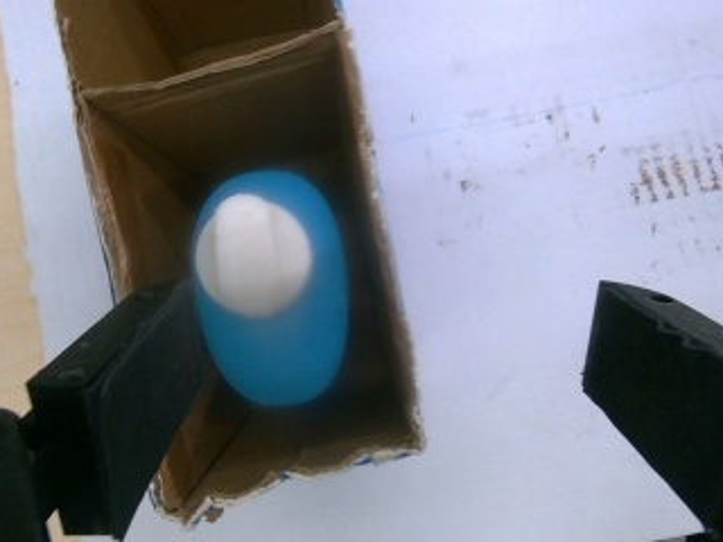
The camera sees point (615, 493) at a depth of 33.3 cm.
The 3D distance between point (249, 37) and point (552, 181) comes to 22.7 cm.
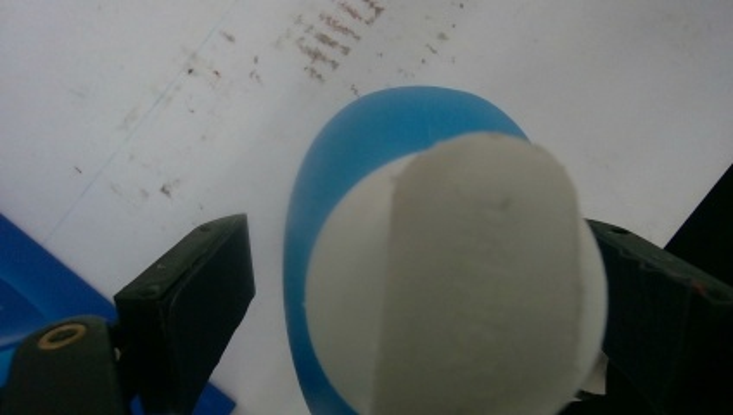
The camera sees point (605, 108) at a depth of 22.6 cm.
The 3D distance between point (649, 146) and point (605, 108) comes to 3.5 cm.
